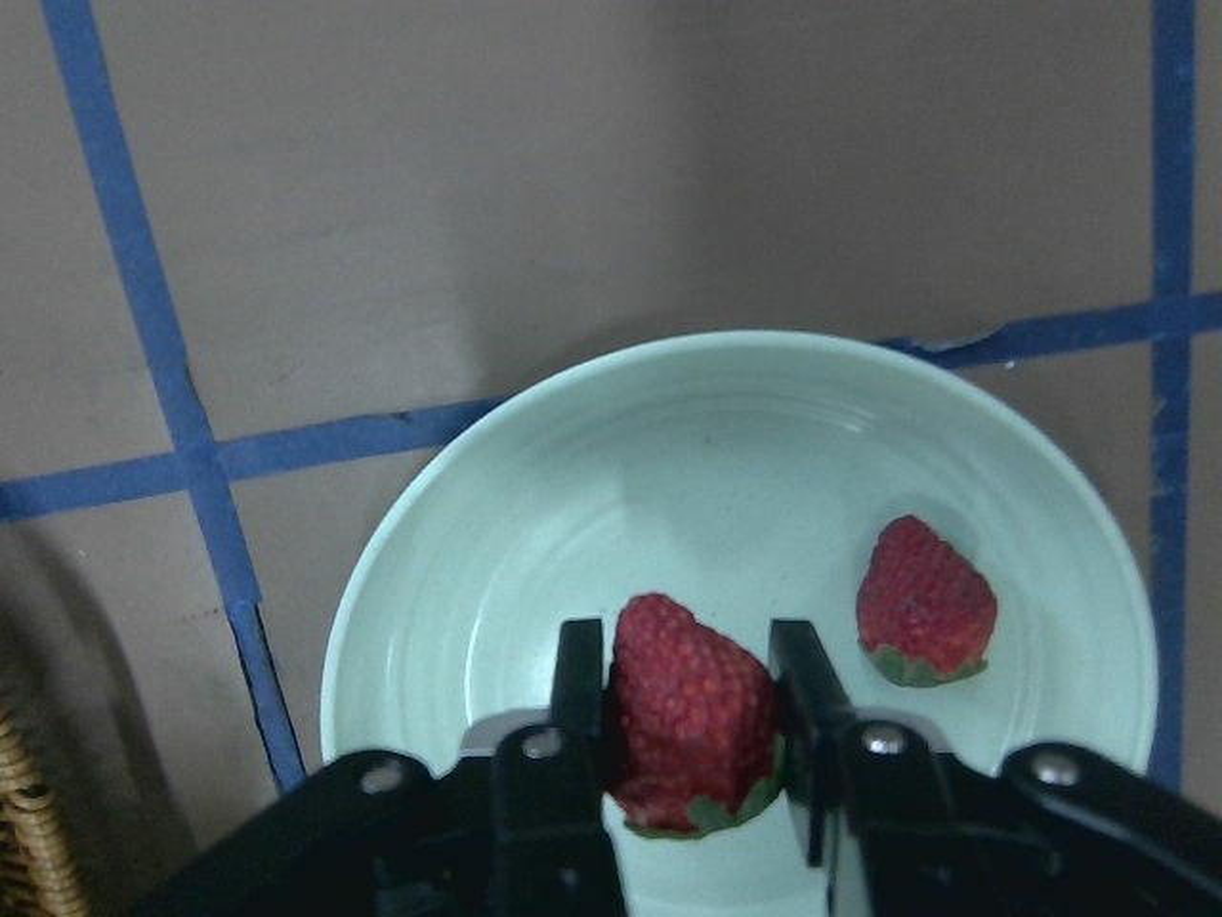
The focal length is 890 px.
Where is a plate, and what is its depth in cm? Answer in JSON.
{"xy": [728, 469], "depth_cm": 21.2}
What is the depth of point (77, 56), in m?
0.189
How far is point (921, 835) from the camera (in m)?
0.086
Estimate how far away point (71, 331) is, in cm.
20.4
